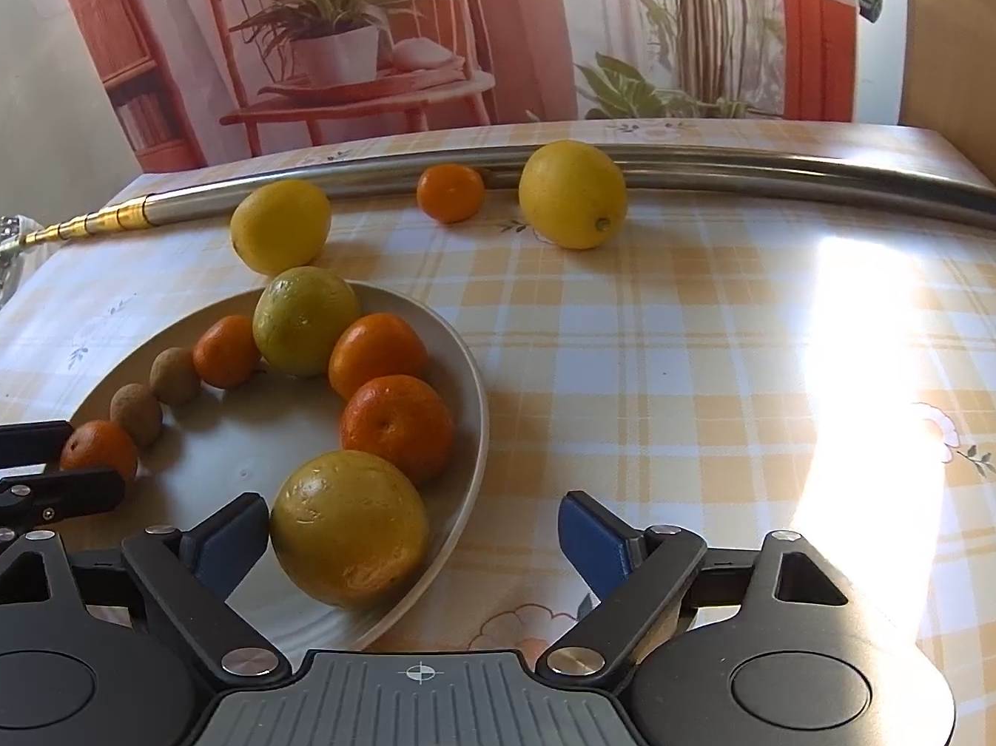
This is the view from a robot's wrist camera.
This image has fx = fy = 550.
Input: Width across the yellow-green fruit, please.
Output: About 4.3cm
Input: What's the range from the camera to the counter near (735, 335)?
Output: About 21.0cm
Input: How far into the scene is the metal pole, counting from the camera?
Output: About 26.1cm
Input: How distant is the counter from the yellow-green fruit near (349, 527)?
Output: About 18.0cm
